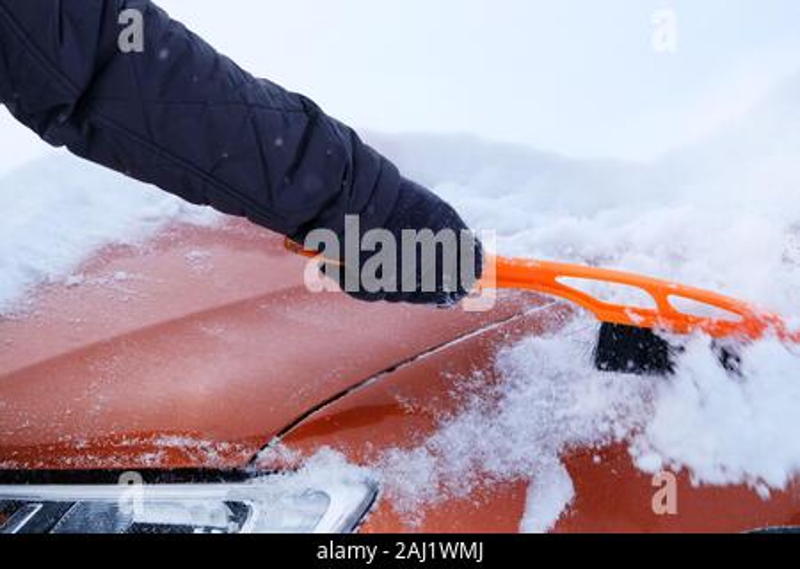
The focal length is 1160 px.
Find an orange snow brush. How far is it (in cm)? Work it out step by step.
Pixel: (635, 322)
Endpoints: (287, 244), (799, 340)
Size in the image = sqrt((799 - 287)**2 + (340 - 244)**2) = 521 px
True size ~ 45.7 cm
Distance = focal length * true size / size in the image = 1160 * 45.7 / 521 = 101.8 cm
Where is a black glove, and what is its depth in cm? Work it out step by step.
Pixel: (422, 274)
Endpoints: (342, 287), (472, 233)
Size in the image = sqrt((472 - 342)**2 + (287 - 233)**2) = 141 px
True size ~ 11.8 cm
Distance = focal length * true size / size in the image = 1160 * 11.8 / 141 = 97.1 cm
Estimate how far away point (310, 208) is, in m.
0.93
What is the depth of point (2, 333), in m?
0.98
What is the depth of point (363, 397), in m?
0.92
